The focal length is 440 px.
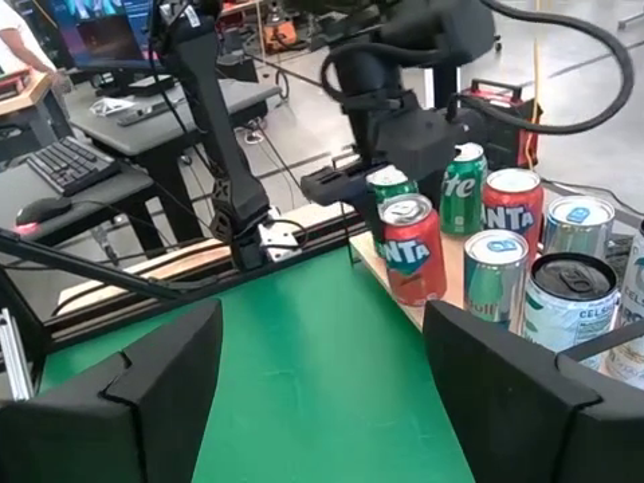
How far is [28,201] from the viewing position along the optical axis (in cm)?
99.6

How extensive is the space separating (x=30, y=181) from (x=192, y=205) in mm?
474

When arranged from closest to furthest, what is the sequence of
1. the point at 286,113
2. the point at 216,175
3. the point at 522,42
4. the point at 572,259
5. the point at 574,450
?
the point at 574,450, the point at 572,259, the point at 216,175, the point at 286,113, the point at 522,42

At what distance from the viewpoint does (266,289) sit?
70.1 cm

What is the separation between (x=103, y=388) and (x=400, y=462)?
1.457ft

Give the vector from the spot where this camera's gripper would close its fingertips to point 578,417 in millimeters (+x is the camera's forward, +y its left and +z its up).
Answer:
(-49, -33, -5)

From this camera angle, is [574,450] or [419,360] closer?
[574,450]

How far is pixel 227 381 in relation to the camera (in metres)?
0.556

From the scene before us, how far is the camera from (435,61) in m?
0.335

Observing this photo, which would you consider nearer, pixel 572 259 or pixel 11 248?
pixel 572 259

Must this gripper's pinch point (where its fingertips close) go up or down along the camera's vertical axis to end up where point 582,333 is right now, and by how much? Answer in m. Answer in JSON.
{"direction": "down", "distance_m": 0.048}

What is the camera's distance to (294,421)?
0.495 metres

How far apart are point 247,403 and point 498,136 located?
2.239m

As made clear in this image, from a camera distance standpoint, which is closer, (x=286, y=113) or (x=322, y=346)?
(x=322, y=346)

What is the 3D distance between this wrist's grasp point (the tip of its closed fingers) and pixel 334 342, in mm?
490

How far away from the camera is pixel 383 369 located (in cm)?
53.9

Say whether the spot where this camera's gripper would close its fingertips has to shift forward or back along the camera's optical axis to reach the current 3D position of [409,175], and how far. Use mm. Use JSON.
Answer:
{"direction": "forward", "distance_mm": 276}

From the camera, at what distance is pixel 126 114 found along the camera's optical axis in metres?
1.202

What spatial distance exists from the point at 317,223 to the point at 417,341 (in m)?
0.315

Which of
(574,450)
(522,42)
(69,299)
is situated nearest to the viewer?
(574,450)

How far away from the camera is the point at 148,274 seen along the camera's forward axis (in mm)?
754

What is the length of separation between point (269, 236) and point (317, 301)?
0.552 ft

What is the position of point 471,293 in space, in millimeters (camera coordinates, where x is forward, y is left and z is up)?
(430, -142, -50)

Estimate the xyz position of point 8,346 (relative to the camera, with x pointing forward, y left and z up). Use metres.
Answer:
(0.569, 0.441, -0.149)

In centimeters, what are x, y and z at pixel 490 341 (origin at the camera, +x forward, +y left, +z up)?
(8.3, -3.1, -1.9)

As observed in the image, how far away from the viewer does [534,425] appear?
0.227 feet
